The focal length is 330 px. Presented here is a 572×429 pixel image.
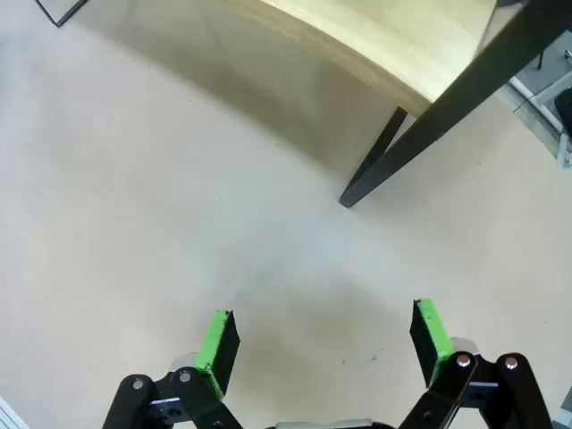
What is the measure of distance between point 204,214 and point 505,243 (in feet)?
0.914

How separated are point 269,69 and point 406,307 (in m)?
0.247

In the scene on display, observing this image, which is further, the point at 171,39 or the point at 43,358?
the point at 171,39

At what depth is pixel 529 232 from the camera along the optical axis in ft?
0.856

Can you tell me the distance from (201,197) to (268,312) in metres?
0.108

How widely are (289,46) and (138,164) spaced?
18.2 cm

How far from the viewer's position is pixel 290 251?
0.259 m

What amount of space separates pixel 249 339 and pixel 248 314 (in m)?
0.021

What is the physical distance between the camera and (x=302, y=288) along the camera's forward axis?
25.5cm

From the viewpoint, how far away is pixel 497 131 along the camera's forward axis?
276 mm

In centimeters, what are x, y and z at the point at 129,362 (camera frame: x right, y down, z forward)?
(-13.0, 11.9, 24.3)

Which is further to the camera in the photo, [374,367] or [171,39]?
[171,39]

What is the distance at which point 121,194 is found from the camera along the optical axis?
0.867 feet

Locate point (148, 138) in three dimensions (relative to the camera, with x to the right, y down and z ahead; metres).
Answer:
(-0.119, -0.077, 0.272)

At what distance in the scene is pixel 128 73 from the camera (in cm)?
28.3

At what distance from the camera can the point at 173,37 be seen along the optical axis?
29.1 cm

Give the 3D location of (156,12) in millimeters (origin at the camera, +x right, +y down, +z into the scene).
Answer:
(-140, -240, 297)

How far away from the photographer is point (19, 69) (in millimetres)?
288

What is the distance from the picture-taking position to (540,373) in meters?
0.239

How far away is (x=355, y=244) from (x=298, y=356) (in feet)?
0.333
